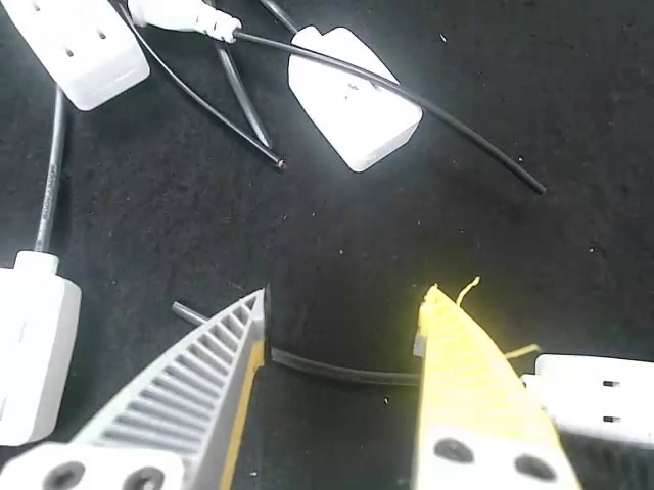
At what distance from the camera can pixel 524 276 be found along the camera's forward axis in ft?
0.598

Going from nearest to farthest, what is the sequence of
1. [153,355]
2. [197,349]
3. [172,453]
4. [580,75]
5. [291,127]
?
[172,453] < [197,349] < [153,355] < [291,127] < [580,75]

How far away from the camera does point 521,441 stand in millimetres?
75

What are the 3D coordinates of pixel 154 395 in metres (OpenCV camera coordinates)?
(-0.030, 0.029, 0.087)

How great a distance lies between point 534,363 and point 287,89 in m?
0.142

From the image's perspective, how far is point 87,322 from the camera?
6.14 inches

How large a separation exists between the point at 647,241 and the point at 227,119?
179 millimetres

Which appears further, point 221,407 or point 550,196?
point 550,196

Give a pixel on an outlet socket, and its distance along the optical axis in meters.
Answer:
(599,392), 0.159 meters

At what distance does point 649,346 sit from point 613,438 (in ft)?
0.156

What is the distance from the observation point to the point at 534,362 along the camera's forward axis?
17.5cm

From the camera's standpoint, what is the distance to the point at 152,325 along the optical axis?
0.158 meters

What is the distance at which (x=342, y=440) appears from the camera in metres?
0.159

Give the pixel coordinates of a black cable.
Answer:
(337,370)

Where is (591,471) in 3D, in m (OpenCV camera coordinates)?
(0.099, 0.083, 0.166)

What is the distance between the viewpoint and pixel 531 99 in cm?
20.2

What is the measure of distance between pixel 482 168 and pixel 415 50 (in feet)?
0.193

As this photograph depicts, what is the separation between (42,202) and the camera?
0.162 meters

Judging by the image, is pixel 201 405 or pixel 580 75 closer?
pixel 201 405
